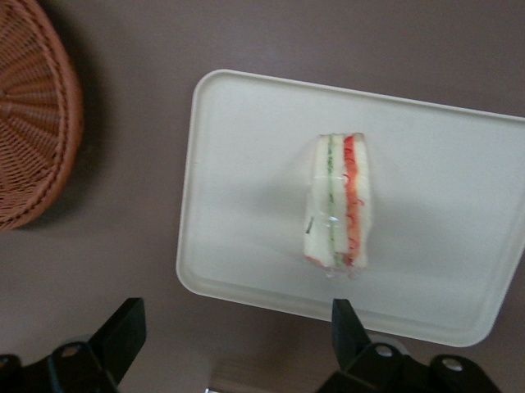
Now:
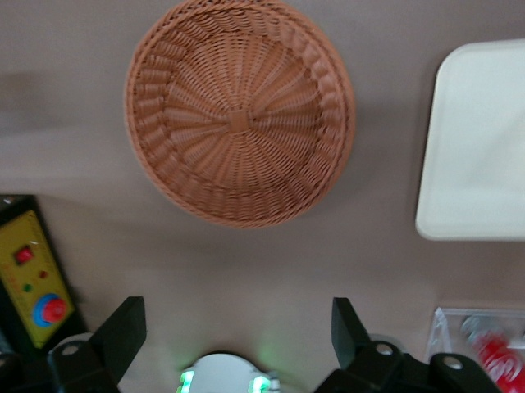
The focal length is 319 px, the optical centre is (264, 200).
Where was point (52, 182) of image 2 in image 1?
out of view
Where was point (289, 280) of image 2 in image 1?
[38, 316]
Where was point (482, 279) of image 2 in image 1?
[259, 357]
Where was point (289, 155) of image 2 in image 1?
[34, 154]
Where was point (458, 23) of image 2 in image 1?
[217, 43]
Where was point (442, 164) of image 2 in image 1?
[206, 202]
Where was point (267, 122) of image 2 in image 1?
[8, 107]
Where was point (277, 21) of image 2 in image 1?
out of view
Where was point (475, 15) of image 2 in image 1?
[233, 39]
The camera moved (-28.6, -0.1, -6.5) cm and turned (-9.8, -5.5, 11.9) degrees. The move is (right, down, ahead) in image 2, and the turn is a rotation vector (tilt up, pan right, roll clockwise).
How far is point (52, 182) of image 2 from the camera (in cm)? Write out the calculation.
Match in image 1: out of view, so can't triangulate
Depth ≈ 54.0 cm
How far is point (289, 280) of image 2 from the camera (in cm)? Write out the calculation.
Match in image 1: (38, 316)
Lens distortion: small
Corrected for the turn = (38, 316) rotated by (9.8, 5.5, -11.9) degrees = (111, 289)
Parallax in x = 111 − 289 = -178 px
Pixels from centre = 111 − 264 = -153 px
Depth = (focal length × move right − pixels from centre × move ahead) ÷ parallax = (319 × (-28.6) − (-153) × (-6.5)) ÷ (-178) = (-9123.4 − 994.5) ÷ (-178) = -10117.9 ÷ (-178) = 56.8 cm
